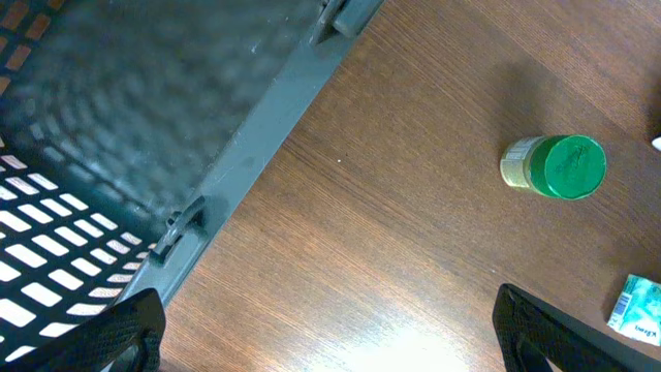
Q: Before grasping the green-lidded jar, does the gripper need to go left?
A: No
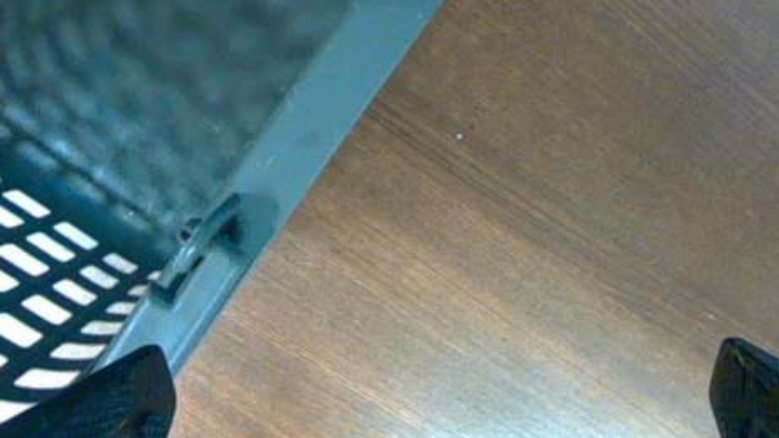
Q: Before grasping the grey basket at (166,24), does the gripper need to go left?
A: Yes
